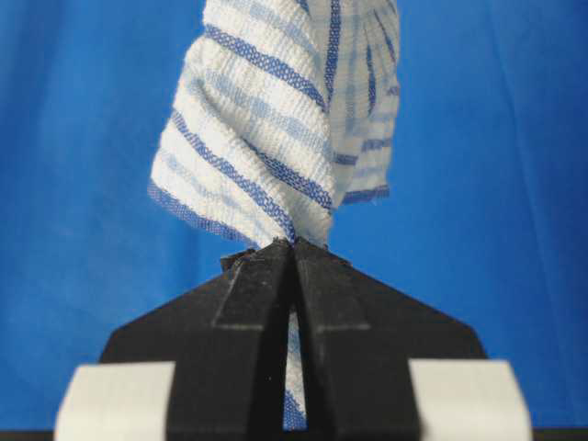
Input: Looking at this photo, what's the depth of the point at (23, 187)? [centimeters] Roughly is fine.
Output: That's 50 centimeters.
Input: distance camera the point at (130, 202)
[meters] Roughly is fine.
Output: 0.50 meters.
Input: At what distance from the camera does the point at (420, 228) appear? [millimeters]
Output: Close to 494 millimeters.
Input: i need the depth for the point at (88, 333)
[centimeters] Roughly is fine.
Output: Looks like 45 centimeters.
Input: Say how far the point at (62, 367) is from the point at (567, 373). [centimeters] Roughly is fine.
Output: It comes to 38 centimeters.
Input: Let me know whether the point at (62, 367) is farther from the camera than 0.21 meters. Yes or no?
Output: yes
